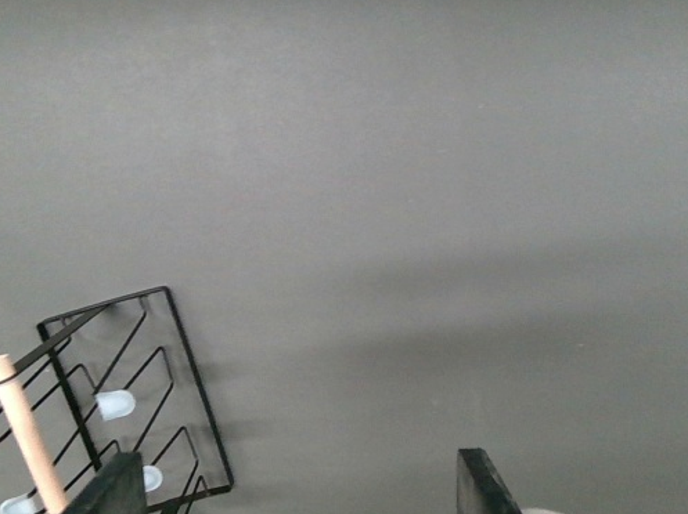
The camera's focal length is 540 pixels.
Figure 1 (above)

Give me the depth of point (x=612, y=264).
525 mm.

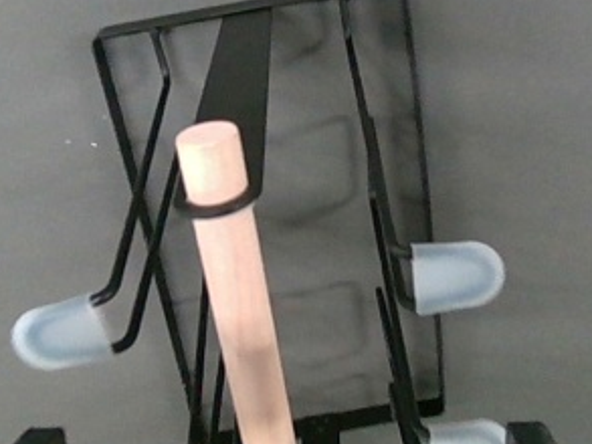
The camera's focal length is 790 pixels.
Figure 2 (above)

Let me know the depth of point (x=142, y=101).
344 mm.

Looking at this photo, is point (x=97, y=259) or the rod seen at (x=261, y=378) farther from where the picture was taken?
Point (x=97, y=259).

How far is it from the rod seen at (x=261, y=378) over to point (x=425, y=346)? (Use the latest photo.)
228 mm.

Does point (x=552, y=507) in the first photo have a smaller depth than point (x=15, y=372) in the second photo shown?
No.

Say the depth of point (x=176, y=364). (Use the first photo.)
528 mm.

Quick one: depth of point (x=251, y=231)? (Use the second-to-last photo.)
507 mm.

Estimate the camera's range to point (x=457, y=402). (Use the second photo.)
425 mm.

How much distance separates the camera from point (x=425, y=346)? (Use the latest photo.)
407 mm.

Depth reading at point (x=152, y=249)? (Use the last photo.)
369 mm.

